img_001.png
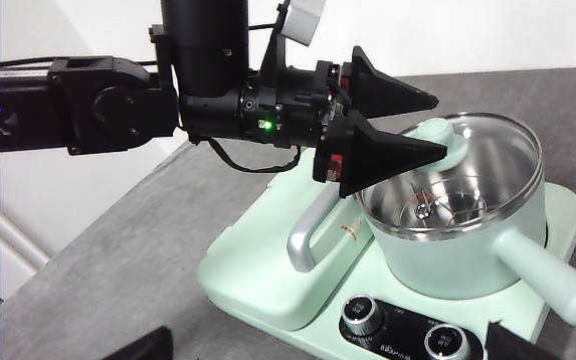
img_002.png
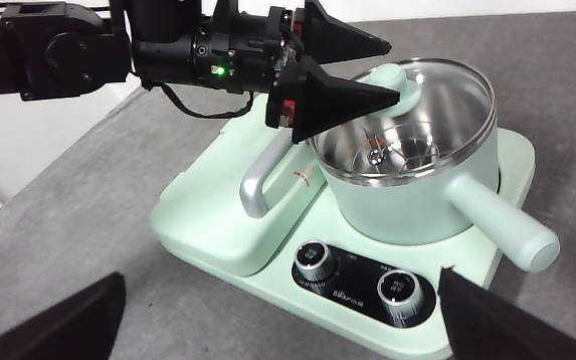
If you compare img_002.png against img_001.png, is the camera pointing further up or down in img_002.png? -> down
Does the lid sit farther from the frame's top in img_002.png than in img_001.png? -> no
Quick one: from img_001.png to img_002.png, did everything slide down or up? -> up
